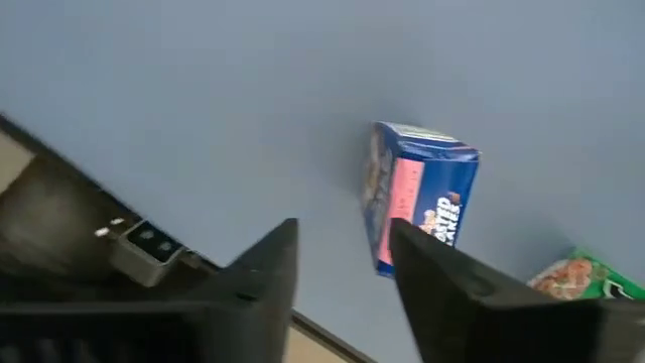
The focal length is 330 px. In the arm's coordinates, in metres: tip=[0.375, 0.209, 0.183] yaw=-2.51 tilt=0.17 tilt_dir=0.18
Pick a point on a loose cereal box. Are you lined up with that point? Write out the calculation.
Loose cereal box: pixel (418, 197)
Where the gripper would land: (366, 143)
Error right in the picture ≈ 0.029 m
Error up in the picture ≈ -0.004 m
Picture right, in the arm's axes = (cos(yaw), sin(yaw)) = (cos(-2.51), sin(-2.51)) = (-0.807, -0.590)
Picture up, in the arm's axes = (-sin(yaw), cos(yaw)) = (0.590, -0.807)
Move = error right × picture right + error up × picture up = 0.029 × (-0.807, -0.590) + (-0.004) × (0.590, -0.807) = (-0.026, -0.014) m
Target = tip + move = (0.375, 0.209) + (-0.026, -0.014) = (0.349, 0.195) m
Length of the move = √((-0.026)² + (-0.014)²) = 0.030 m
Lined up (within 0.02 m)? 0.030 ≥ 0.02, so no
